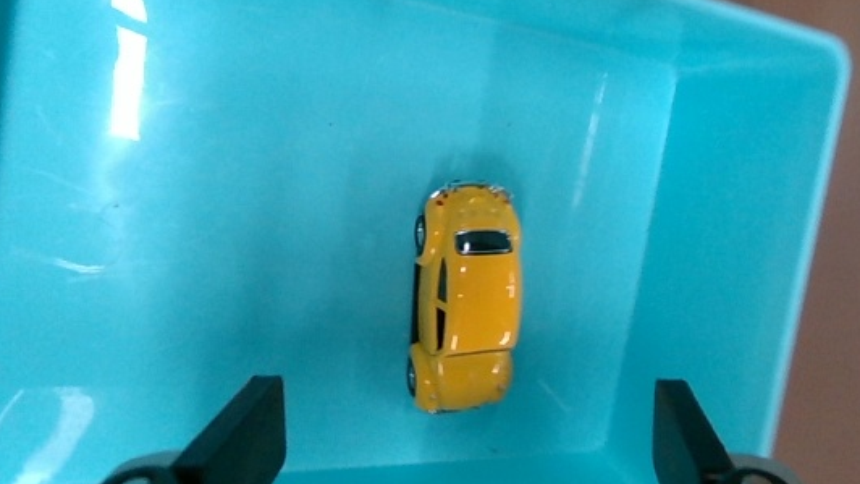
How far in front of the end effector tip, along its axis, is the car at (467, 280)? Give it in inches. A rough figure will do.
3in or so.
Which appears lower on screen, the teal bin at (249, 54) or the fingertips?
The fingertips are lower in the frame.
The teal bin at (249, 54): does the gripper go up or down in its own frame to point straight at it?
You'd move up.
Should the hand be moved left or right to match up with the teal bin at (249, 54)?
My answer: left.
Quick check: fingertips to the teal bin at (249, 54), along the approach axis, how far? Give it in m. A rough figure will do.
0.08m from the fingertips.
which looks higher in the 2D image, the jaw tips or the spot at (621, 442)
In the 2D image, the jaw tips appear higher than the spot at (621, 442).
